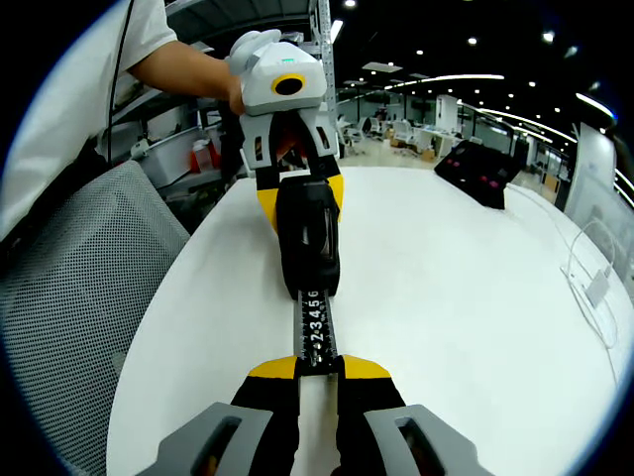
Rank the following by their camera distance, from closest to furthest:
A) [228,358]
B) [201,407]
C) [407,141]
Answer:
[201,407]
[228,358]
[407,141]

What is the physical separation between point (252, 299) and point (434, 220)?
25.3 cm

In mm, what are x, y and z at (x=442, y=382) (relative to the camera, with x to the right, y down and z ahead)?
(82, 88, 103)

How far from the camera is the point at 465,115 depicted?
11.311 ft

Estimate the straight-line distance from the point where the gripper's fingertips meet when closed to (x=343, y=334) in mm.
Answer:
20

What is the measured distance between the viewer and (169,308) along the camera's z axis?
0.511 feet

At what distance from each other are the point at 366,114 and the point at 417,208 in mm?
5566

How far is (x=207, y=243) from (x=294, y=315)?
15.9 cm

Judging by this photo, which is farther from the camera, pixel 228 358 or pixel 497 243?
pixel 497 243

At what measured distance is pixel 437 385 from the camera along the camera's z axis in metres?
0.102

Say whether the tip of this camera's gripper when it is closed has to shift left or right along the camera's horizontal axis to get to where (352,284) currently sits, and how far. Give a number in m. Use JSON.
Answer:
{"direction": "right", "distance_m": 0.024}

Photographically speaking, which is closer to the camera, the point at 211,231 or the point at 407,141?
the point at 211,231

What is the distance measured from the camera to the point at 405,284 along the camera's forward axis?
176mm

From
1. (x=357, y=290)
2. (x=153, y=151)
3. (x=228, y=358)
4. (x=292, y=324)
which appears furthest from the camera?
(x=153, y=151)

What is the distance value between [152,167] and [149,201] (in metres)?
0.955

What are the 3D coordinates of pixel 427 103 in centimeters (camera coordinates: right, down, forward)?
(281.6, -389.3, 394.9)

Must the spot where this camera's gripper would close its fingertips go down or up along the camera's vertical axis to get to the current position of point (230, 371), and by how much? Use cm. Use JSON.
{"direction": "down", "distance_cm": 1.9}

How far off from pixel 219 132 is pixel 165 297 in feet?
3.671

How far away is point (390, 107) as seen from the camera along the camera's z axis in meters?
4.310

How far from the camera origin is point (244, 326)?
14.7cm

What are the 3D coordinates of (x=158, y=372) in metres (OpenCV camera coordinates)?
(-0.124, 0.093, 0.105)

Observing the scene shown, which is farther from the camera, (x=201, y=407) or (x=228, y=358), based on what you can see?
(x=228, y=358)

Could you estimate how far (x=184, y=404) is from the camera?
9.1cm

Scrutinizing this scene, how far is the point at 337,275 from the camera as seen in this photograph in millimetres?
158

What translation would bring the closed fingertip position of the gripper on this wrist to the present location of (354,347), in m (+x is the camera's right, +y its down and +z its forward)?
(0.019, 0.004, 0.007)

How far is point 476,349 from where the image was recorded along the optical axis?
116 mm

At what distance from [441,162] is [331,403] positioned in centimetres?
57.6
